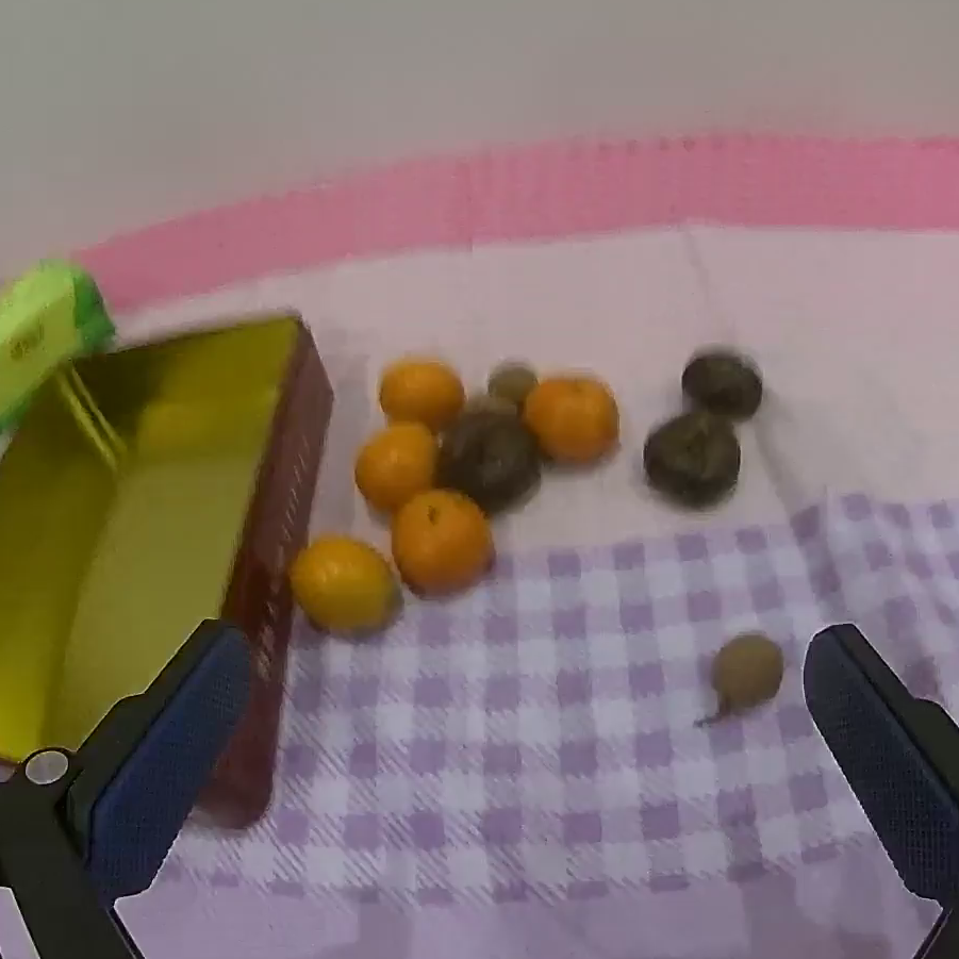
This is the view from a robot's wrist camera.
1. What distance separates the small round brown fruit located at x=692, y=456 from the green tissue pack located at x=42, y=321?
46.7 centimeters
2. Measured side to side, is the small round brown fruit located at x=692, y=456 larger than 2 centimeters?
yes
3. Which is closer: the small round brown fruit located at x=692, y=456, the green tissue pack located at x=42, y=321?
the small round brown fruit
